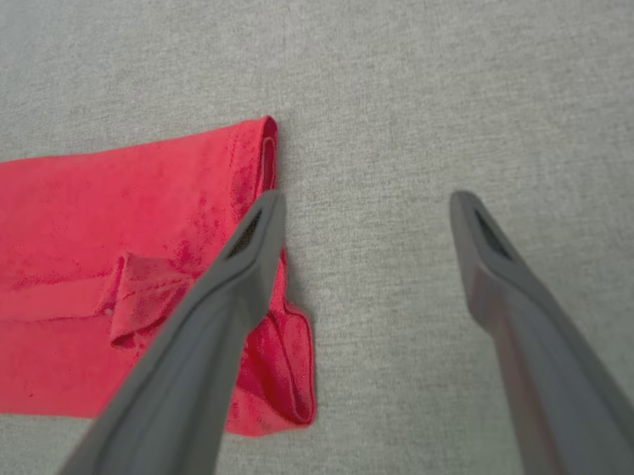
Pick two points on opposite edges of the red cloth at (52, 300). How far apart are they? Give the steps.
Real span ≈ 13.0 cm
Endpoints: (34, 159), (68, 414)
Apparent span = √((68 - 34)² + (414 - 159)²) = 257 px
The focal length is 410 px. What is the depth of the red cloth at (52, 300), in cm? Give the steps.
Depth = focal length · real span / apparent span = 410 · 13.0 / 257 = 20.7 cm
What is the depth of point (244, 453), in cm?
17.0
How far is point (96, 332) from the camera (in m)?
0.192
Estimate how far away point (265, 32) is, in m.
0.224
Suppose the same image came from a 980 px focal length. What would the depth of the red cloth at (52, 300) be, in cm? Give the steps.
Depth = focal length · real span / apparent span = 980 · 13.0 / 257 = 49.6 cm
